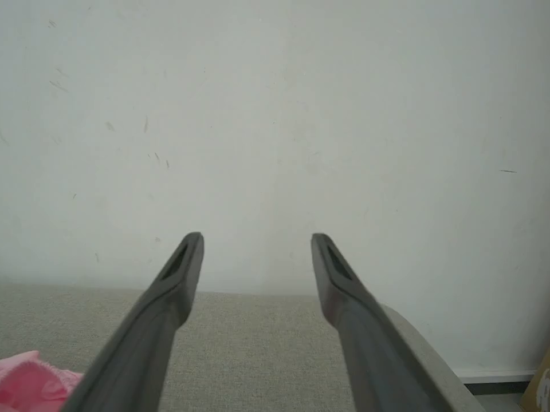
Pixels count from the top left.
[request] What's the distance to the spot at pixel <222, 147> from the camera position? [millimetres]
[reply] 507 millimeters
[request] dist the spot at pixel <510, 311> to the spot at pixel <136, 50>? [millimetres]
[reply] 973 millimeters
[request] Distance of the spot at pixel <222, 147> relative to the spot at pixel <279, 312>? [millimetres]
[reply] 297 millimeters
